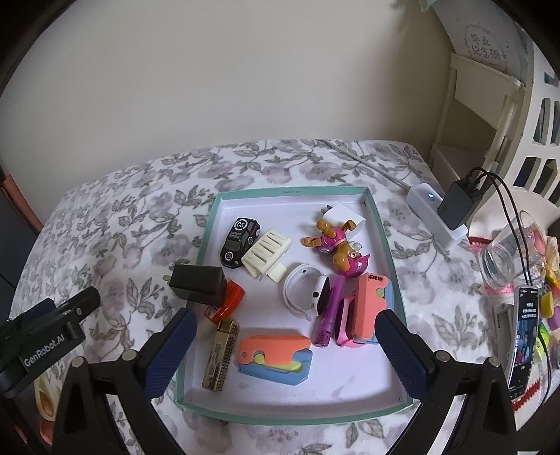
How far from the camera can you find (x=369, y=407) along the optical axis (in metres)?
0.16

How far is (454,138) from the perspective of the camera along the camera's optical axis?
1.279ft

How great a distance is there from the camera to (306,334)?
215 mm

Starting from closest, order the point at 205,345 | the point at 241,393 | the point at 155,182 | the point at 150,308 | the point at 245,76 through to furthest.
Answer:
1. the point at 241,393
2. the point at 205,345
3. the point at 150,308
4. the point at 245,76
5. the point at 155,182

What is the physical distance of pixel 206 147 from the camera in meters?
0.48

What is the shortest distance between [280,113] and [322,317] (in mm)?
432

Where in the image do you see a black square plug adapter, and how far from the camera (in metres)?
[200,285], 0.188 metres

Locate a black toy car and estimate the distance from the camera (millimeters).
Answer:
(240,238), 262 millimeters

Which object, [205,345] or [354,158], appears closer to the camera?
[205,345]

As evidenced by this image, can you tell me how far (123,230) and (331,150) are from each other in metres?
0.46

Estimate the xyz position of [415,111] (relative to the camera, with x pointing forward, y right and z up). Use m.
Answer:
(0.378, 0.323, 0.331)

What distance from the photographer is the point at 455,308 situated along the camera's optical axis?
0.21 meters

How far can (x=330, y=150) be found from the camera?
0.42 metres

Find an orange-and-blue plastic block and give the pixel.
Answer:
(275, 354)

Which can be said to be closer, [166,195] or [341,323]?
[341,323]

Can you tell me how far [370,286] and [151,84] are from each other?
0.62 meters

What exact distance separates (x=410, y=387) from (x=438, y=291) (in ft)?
0.72

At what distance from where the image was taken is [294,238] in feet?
0.95

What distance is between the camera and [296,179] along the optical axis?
0.36 meters

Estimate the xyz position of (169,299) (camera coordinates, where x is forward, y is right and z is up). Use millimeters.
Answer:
(254, -154, -70)

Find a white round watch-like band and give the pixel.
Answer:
(303, 292)
